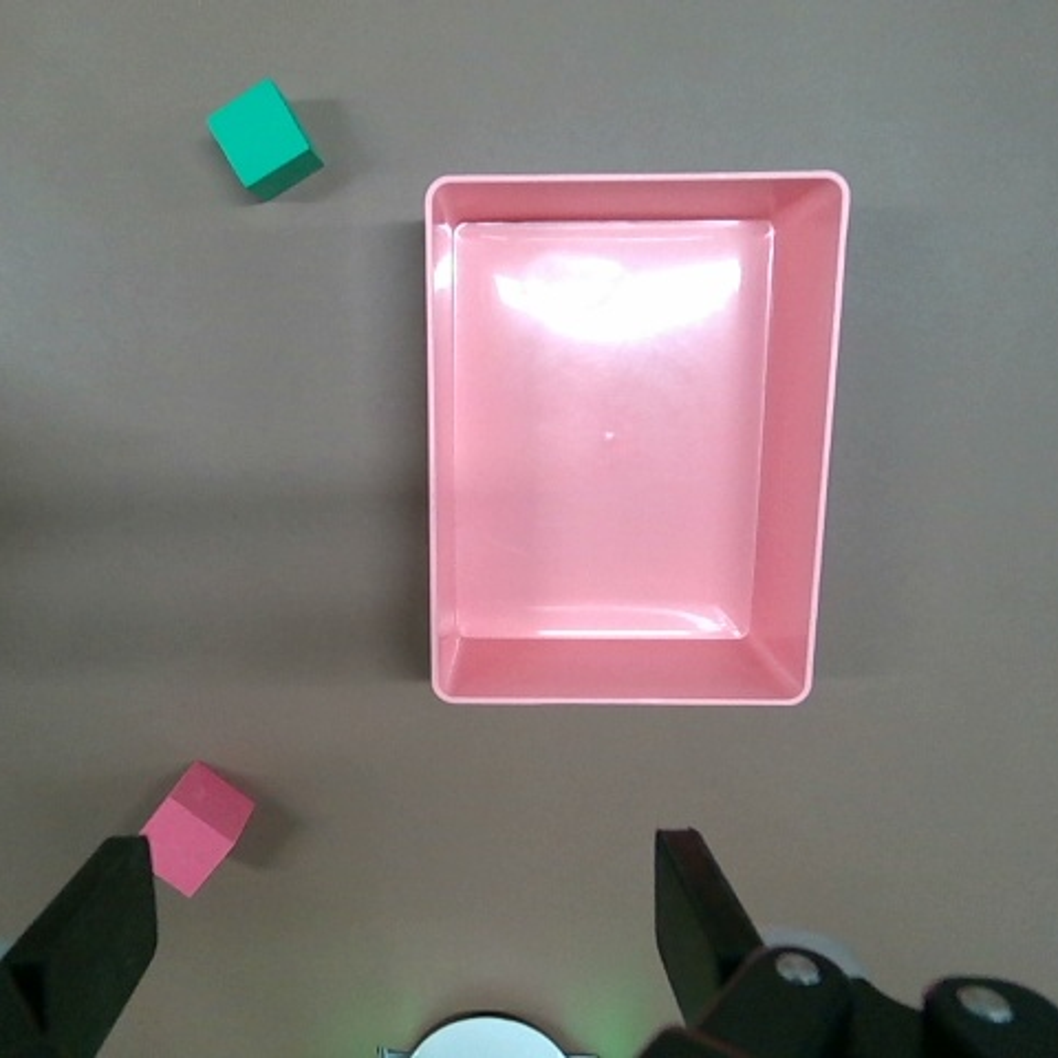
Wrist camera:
Question: Estimate how far from the lens the green cube seen at (258, 131) is.
A: 133.7cm
B: 52.9cm
C: 84.1cm
Answer: B

Question: Can you estimate how wide the green cube seen at (258, 131) actually is?
A: 5.0cm
B: 2.3cm
Answer: A

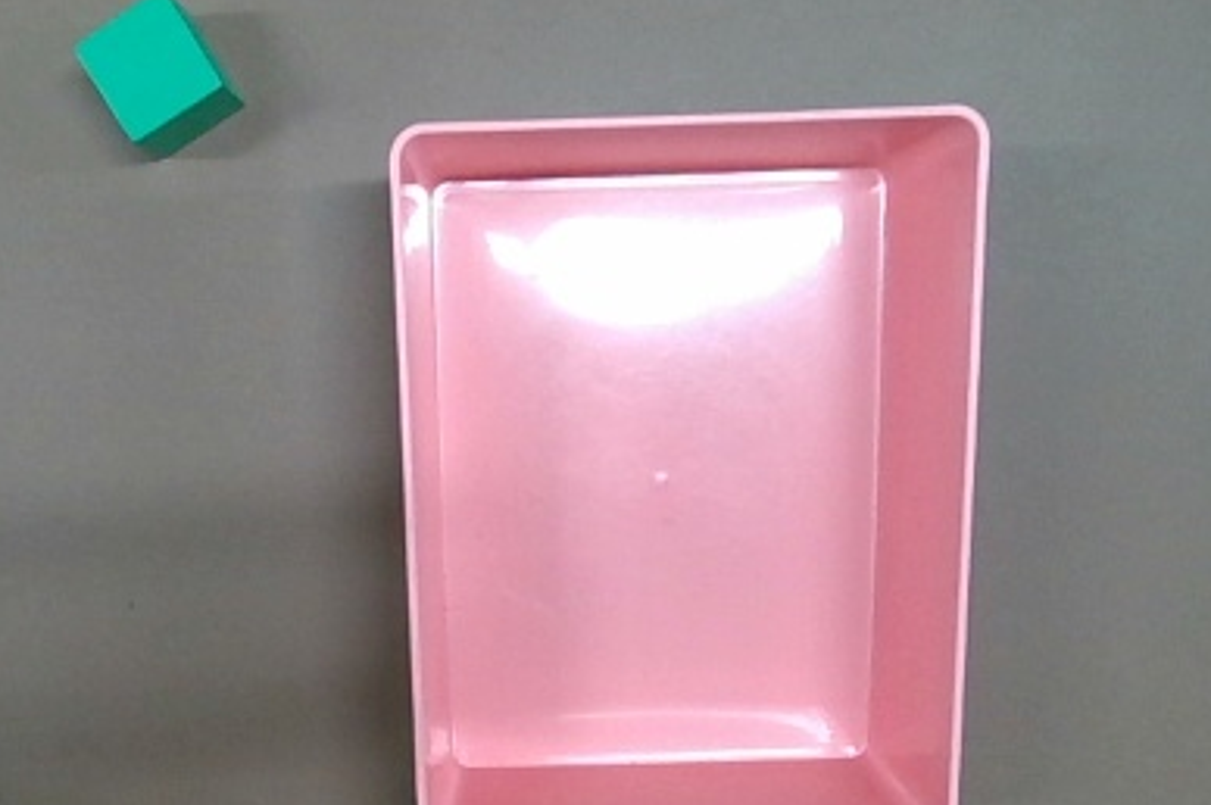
Question: Estimate how far from the lens the green cube seen at (145, 60) is.
A: 141.9cm
B: 52.6cm
C: 86.4cm
D: 233.0cm
Answer: B

